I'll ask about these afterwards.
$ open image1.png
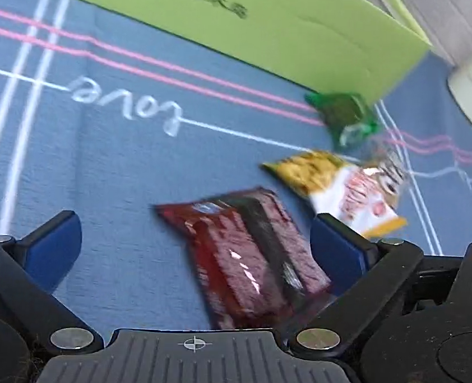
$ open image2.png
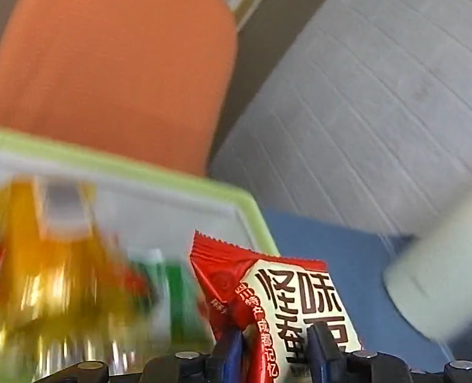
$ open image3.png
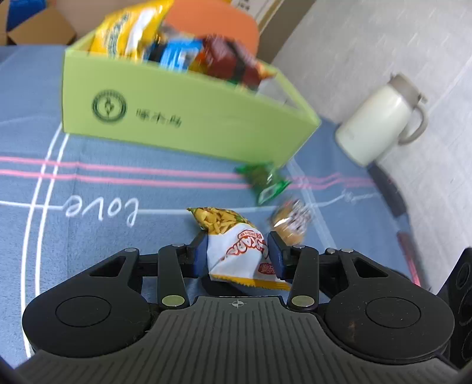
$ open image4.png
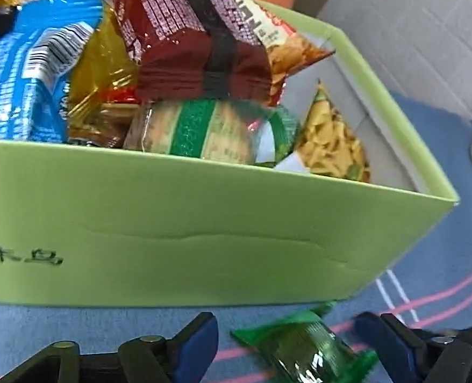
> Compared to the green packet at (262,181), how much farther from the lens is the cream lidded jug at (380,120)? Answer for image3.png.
Approximately 20 centimetres.
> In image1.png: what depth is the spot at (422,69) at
The spot at (422,69) sits about 56 centimetres away.
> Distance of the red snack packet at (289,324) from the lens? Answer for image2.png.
14 centimetres.
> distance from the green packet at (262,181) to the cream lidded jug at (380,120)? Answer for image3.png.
40 centimetres or so.
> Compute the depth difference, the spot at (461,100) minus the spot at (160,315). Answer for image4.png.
Something like 42 centimetres.
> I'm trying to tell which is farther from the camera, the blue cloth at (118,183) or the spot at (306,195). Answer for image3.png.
The spot at (306,195) is the farther one.
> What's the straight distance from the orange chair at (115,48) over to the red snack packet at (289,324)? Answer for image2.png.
It comes to 56 centimetres.
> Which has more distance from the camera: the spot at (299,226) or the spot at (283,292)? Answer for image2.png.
My answer is the spot at (299,226).
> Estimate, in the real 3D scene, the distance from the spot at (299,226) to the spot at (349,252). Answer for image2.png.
Close to 8 centimetres.
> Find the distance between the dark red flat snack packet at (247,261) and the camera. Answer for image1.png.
The camera is 18 centimetres from the dark red flat snack packet at (247,261).
